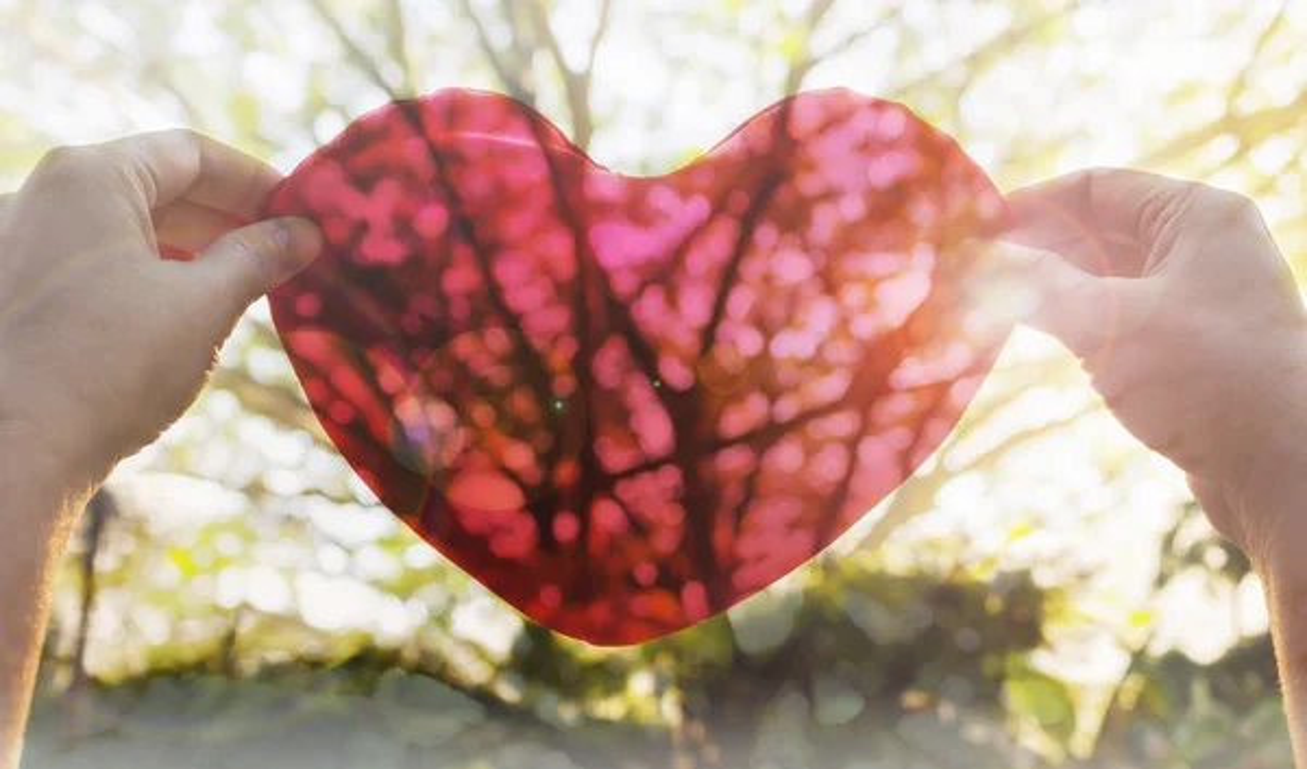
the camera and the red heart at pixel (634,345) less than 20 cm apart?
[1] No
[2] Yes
1
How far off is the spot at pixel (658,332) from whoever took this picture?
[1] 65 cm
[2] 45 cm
2
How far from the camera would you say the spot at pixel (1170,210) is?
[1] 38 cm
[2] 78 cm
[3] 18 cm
1
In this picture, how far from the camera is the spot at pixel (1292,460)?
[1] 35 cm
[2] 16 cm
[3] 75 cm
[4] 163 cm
1
